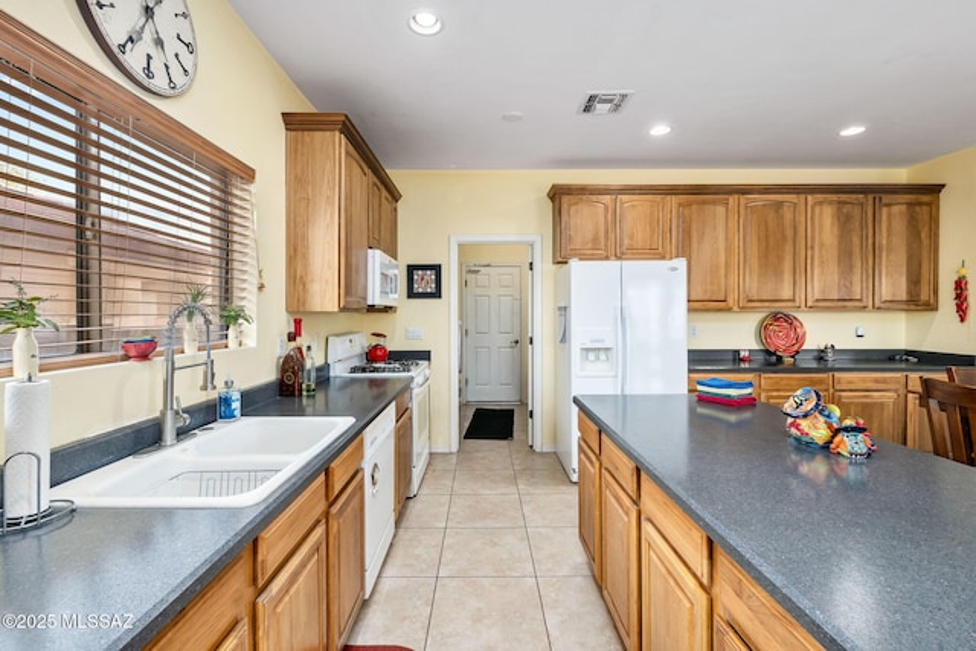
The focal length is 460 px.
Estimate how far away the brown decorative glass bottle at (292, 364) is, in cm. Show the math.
Edges: (291, 331), (291, 397)
Real size ≈ 34.8 cm
Size in pixels = 397 - 331 = 66 px
Depth = focal length × real size / size in pixels = 460 × 34.8 / 66 = 242.5 cm
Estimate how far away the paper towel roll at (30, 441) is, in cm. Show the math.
Edges: (27, 380), (26, 517)
Real size ≈ 27.1 cm
Size in pixels = √((27 - 26)² + (517 - 380)²) = 137 px
Depth = focal length × real size / size in pixels = 460 × 27.1 / 137 = 91.0 cm
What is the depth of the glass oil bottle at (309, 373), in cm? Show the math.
Edges: (310, 344), (309, 395)
Real size ≈ 27.9 cm
Size in pixels = √((310 - 309)² + (395 - 344)²) = 51 px
Depth = focal length × real size / size in pixels = 460 × 27.9 / 51 = 251.6 cm
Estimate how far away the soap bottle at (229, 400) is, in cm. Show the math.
Edges: (229, 379), (229, 421)
Real size ≈ 16.8 cm
Size in pixels = 421 - 379 = 42 px
Depth = focal length × real size / size in pixels = 460 × 16.8 / 42 = 184.0 cm
